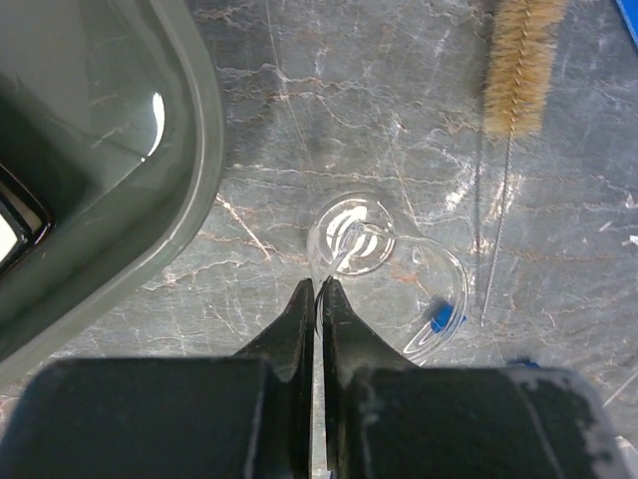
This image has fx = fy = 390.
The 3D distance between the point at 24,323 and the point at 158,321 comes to 5.8 centimetres.
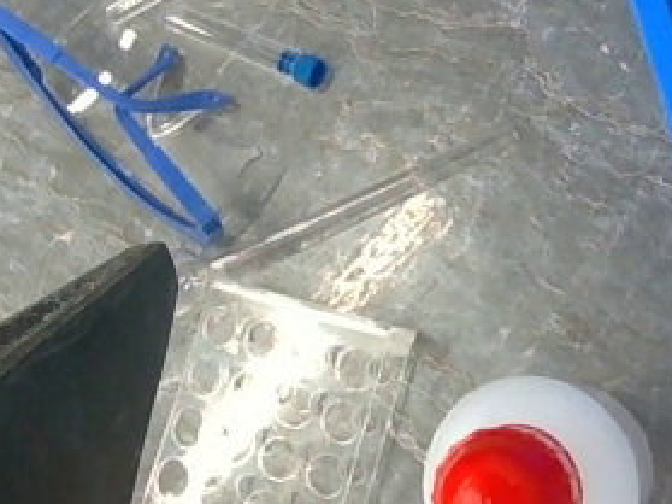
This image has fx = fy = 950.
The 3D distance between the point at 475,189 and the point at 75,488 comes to 27.4 centimetres.
